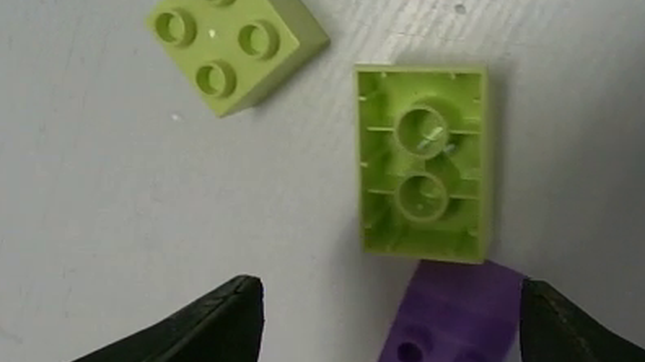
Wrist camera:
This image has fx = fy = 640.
Q1. If the purple brick at pixel (453, 328) were knocked straight sideways toward the farther of the photo's left and right edges, which edge would it head for, left or right?
a. left b. right
A1. a.

Q2. In a top-to-bottom list of what's in the photo, would the purple brick at pixel (453, 328) be placed ahead of the green lego at pixel (233, 25)?
a. no b. yes
A2. a.

Q3. If the image were flipped left-to-right, on which side of the green lego at pixel (233, 25) would the purple brick at pixel (453, 328) be, right or left?
a. left b. right
A3. a.

